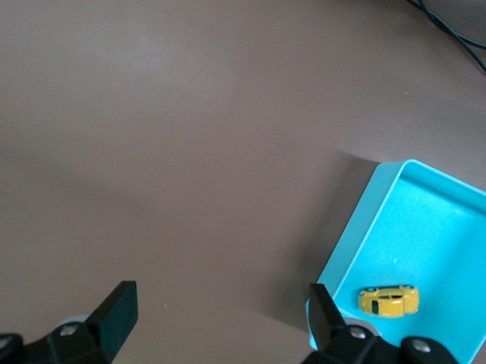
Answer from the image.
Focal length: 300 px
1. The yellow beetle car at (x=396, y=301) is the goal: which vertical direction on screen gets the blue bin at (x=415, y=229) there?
Down.
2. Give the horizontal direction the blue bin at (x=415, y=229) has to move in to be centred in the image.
Left.
